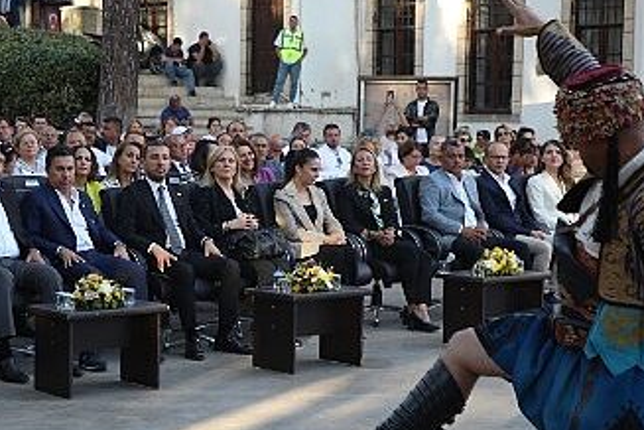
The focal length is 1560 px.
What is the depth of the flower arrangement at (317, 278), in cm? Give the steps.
Opposite edges: (287, 281), (340, 277)
Actual span ≈ 32.0 cm
Span in pixels = √((340 − 287)² + (281 − 277)²) = 53 px
Depth = focal length × actual span ÷ span in pixels = 1560 × 32.0 ÷ 53 = 941.9 cm
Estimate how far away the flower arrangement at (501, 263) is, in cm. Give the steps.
Opposite edges: (472, 267), (523, 265)
Actual span ≈ 35.1 cm
Span in pixels = √((523 − 472)² + (267 − 265)²) = 51 px
Depth = focal length × actual span ÷ span in pixels = 1560 × 35.1 ÷ 51 = 1073.6 cm
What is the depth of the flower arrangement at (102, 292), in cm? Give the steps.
Opposite edges: (70, 293), (127, 289)
Actual span ≈ 31.1 cm
Span in pixels = √((127 − 70)² + (293 − 289)²) = 57 px
Depth = focal length × actual span ÷ span in pixels = 1560 × 31.1 ÷ 57 = 851.2 cm
